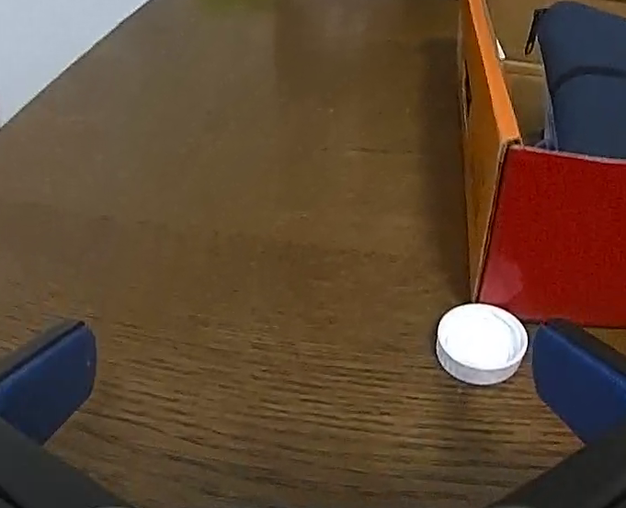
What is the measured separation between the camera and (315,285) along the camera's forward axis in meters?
0.25

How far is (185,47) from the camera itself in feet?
1.42

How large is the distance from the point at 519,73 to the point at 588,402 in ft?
1.06

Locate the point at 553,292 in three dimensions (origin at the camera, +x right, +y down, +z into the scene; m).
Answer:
(0.081, 0.015, 0.224)

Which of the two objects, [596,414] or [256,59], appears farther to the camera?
[256,59]

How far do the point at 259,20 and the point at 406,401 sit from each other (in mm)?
344

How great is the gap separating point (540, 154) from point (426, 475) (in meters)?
0.10

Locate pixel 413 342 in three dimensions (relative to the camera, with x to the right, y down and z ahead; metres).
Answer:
(0.034, 0.030, 0.232)

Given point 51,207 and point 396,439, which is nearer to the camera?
point 396,439

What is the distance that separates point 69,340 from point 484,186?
15.2cm

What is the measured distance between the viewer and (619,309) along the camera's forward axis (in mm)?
224

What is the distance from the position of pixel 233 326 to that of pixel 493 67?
0.428 ft

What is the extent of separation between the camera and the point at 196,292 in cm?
25.0

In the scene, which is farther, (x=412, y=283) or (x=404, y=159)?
(x=404, y=159)

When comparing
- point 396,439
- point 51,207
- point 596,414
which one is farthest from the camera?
point 51,207

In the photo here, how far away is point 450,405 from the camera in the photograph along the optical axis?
0.21 metres

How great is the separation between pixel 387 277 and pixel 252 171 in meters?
0.09

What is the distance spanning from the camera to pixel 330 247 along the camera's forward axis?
271mm

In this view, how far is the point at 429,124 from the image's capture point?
13.93 inches

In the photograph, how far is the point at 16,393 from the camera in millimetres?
110

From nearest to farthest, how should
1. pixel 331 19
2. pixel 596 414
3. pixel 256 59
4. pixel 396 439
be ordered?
pixel 596 414
pixel 396 439
pixel 256 59
pixel 331 19

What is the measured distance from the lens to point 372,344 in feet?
0.76

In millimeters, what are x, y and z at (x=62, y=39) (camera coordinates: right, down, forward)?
(-309, -255, 772)
